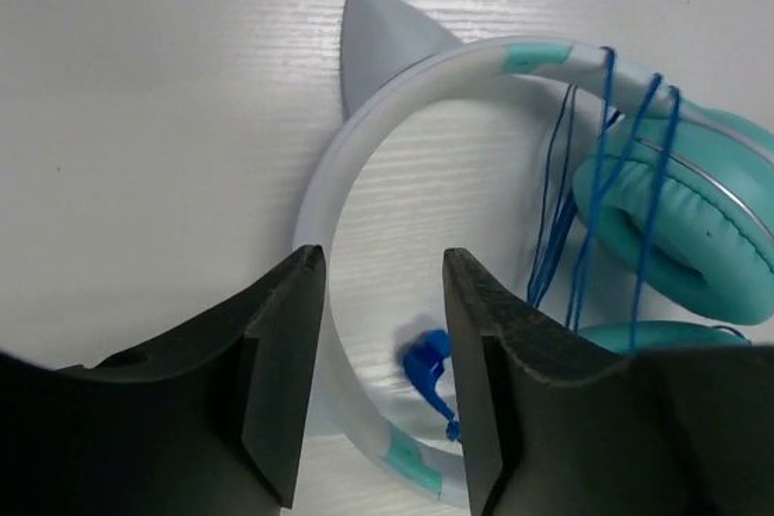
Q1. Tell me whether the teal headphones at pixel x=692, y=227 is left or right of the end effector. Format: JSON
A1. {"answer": "right"}

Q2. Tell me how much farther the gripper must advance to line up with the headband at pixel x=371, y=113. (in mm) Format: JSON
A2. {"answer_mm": 65}

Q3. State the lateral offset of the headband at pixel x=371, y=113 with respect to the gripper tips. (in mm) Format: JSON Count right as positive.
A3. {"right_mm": -5}

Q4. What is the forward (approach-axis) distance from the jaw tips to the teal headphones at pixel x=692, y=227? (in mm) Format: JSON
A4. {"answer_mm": 25}

